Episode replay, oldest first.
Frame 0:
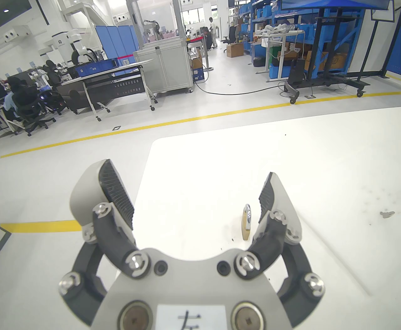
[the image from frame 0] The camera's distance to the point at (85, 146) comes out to 210 cm.
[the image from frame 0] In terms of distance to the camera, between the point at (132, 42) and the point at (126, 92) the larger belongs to the point at (132, 42).
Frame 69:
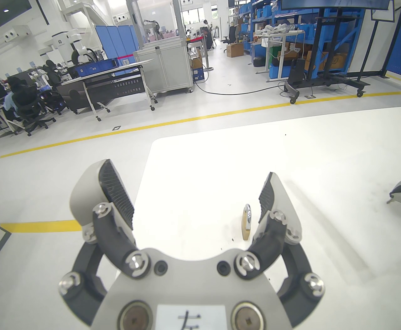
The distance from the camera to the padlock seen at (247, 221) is 24 cm.
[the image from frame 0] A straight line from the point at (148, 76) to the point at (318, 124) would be 304 cm long.
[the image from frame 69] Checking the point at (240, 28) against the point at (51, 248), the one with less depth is the point at (51, 248).
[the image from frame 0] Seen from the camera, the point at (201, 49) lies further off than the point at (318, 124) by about 367 cm.
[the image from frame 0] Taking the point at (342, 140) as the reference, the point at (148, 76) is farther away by 236 cm.
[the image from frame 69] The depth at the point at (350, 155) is 34 cm.
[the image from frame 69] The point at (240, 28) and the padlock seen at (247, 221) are 655 cm apart.
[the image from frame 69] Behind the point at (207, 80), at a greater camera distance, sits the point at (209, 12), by 169 cm.
